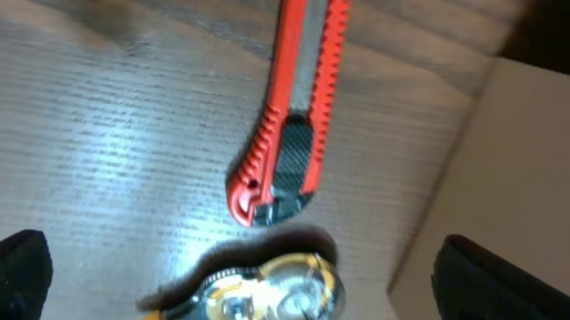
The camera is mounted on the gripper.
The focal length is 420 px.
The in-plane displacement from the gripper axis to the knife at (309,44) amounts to 2.8 centimeters right and 2.4 centimeters up.
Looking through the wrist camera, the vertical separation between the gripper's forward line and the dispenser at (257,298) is 9.0 centimeters down.
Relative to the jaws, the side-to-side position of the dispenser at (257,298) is 1.0 centimeters right.
